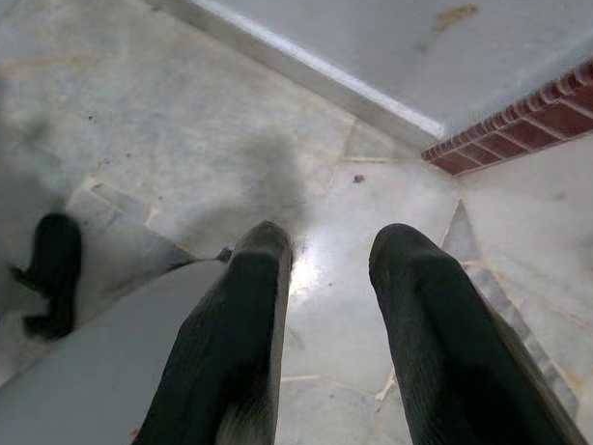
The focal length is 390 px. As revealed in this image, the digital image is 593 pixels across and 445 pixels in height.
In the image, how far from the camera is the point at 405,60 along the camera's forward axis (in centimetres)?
44.1

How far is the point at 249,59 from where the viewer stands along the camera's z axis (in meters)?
0.64

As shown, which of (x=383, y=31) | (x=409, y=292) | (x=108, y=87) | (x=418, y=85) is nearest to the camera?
(x=409, y=292)

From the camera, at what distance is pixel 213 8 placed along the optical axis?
21.89 inches

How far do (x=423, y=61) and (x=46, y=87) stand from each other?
59.1 cm

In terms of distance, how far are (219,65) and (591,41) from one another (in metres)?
0.51

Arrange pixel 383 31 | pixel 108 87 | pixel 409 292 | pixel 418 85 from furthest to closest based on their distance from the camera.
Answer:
pixel 108 87, pixel 418 85, pixel 383 31, pixel 409 292

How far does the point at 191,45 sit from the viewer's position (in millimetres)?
644

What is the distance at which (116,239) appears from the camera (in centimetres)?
64.2

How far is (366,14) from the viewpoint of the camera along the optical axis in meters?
0.40

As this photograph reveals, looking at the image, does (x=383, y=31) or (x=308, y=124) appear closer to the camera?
(x=383, y=31)

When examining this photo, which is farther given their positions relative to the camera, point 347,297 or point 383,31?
point 347,297

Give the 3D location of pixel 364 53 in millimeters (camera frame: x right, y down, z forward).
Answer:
(82, -205, 472)

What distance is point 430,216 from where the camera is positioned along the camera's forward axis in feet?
2.13

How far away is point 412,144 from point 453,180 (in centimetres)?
9.2

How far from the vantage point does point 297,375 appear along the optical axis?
0.65m

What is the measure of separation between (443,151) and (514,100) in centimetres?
17.6

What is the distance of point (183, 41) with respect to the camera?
2.113 feet

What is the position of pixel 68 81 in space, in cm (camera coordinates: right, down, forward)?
(-37.6, -23.2, 64.2)

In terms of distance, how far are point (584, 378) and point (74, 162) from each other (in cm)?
91.8

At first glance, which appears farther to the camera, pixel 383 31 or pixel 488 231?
pixel 488 231

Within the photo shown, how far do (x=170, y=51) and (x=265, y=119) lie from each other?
192 millimetres

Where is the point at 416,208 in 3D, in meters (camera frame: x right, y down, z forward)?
(0.197, -0.025, 0.648)
